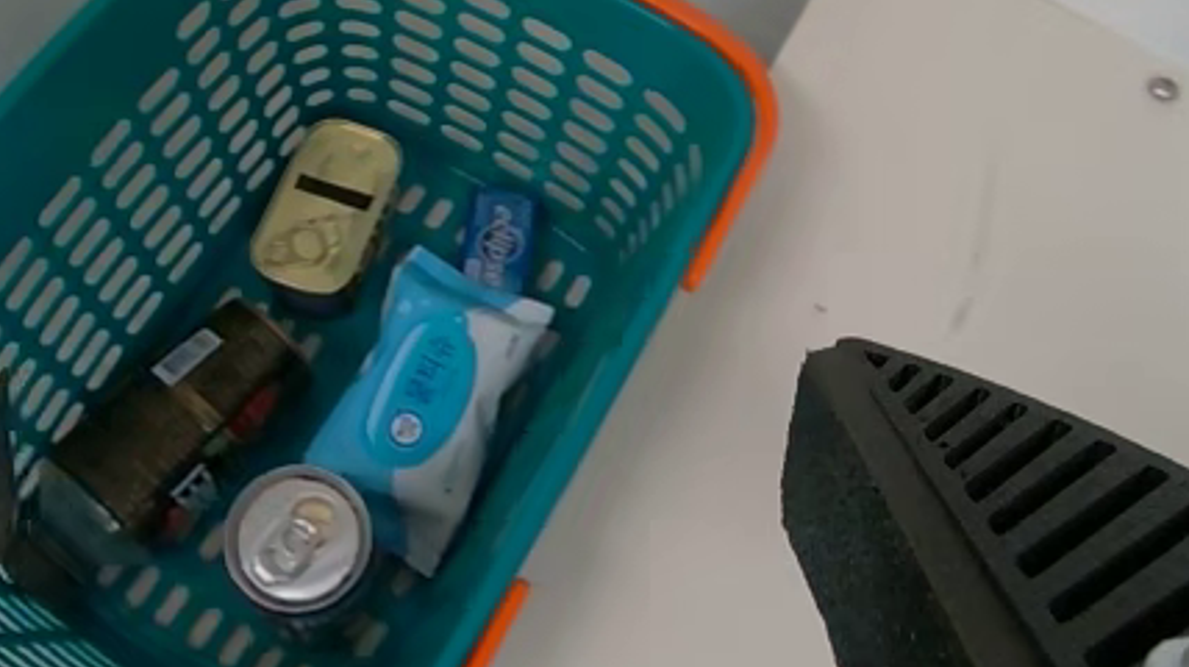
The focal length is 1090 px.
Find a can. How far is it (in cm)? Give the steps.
Location: (295, 526)
Edges: (245, 488), (357, 600)
Span in pixels = √((357 - 245)² + (600 - 488)²) = 158 px
Physical span ≈ 5.9 cm
Distance from the camera = focal length · physical span / span in pixels = 1090 · 5.9 / 158 = 40.7 cm
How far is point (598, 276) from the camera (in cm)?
60.9
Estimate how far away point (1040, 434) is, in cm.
9.3
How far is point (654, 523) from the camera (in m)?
0.427
